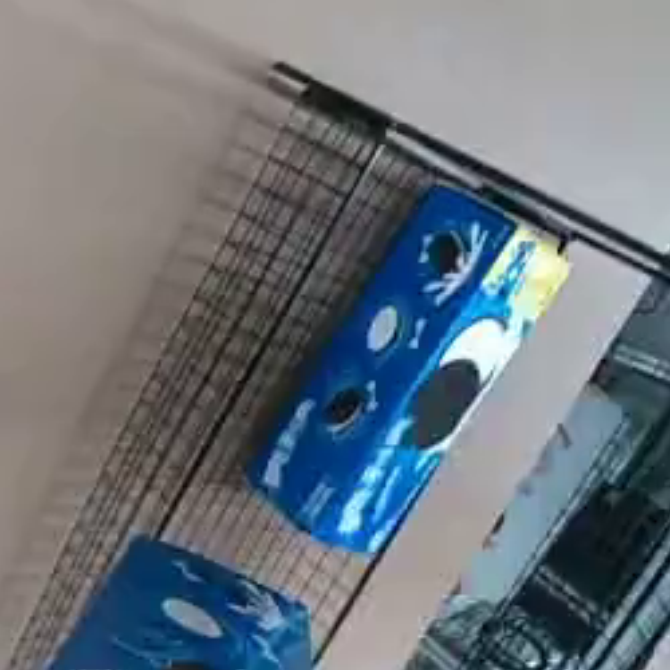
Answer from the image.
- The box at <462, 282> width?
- 7.7 centimetres
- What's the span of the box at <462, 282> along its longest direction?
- 17.2 centimetres
